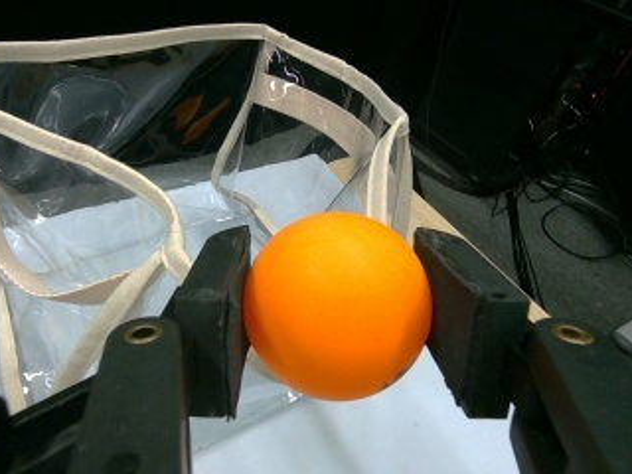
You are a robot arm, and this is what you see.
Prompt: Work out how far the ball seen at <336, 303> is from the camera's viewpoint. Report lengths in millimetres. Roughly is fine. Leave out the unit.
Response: 81

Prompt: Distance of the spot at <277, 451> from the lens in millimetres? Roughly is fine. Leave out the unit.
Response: 291

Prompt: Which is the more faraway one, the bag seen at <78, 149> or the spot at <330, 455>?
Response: spot at <330, 455>

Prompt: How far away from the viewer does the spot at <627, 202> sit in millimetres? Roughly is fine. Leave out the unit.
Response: 1489

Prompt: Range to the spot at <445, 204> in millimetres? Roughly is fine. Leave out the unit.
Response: 1571

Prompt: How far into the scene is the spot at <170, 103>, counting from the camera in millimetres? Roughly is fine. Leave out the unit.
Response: 323

